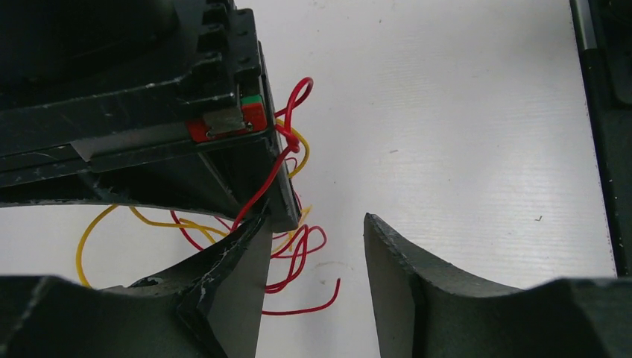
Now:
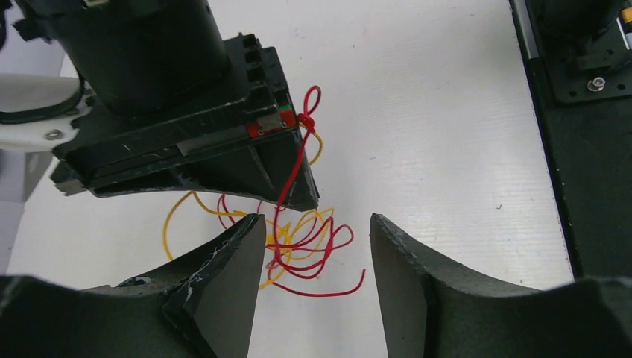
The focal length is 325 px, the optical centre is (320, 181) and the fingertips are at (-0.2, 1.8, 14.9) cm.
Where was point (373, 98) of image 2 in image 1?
[398, 82]
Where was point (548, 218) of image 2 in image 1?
[597, 235]
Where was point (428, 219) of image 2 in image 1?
[455, 226]
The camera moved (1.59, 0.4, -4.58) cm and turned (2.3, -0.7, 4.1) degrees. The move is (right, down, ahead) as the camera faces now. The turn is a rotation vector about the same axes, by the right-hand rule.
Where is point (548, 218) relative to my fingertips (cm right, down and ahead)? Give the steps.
Match in image 1: (597, 235)
Lens distortion: small
Without the rotation = (597, 235) rotated by (-2.3, 0.7, -4.1) degrees = (609, 229)
Disparity in x = 609 - 548 = 61 px
Pixels from centre = 609 - 320 = 289 px
Depth = (focal length * move right - pixels from centre * move ahead) / disparity = (325 * 1.59 - 289 * (-4.58)) / 61 = (516.75 - (-1323.62)) / 61 = 1840.37 / 61 = 30.2 cm
Right of the camera ≈ 21.5 cm
Down from the camera ≈ 3.5 cm
Offset = (right, down, depth) - fingertips = (21.5, 3.5, 30.2) - (-0.2, 1.8, 14.9) = (21.7, 1.7, 15.3) cm
Between the fingers? no
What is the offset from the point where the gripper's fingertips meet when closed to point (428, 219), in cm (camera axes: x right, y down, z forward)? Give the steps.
Match in image 1: (455, 226)
Lens distortion: small
Without the rotation = (455, 226) rotated by (-2.3, 0.7, -4.1) degrees = (464, 230)
Disparity in x = 464 - 428 = 36 px
Pixels from centre = 464 - 320 = 144 px
Depth = (focal length * move right - pixels from centre * move ahead) / disparity = (325 * 1.59 - 144 * (-4.58)) / 36 = (516.75 - (-659.52)) / 36 = 1176.27 / 36 = 32.7 cm
Right of the camera = (x - centre x) * depth / focal length = (428 - 320) * 32.7 / 325 = 10.9 cm
Down from the camera = (y - centre y) * depth / focal length = (219 - 181) * 32.7 / 325 = 3.8 cm
Offset = (right, down, depth) - fingertips = (10.9, 3.8, 32.7) - (-0.2, 1.8, 14.9) = (11.1, 2.0, 17.8) cm
Between the fingers? no
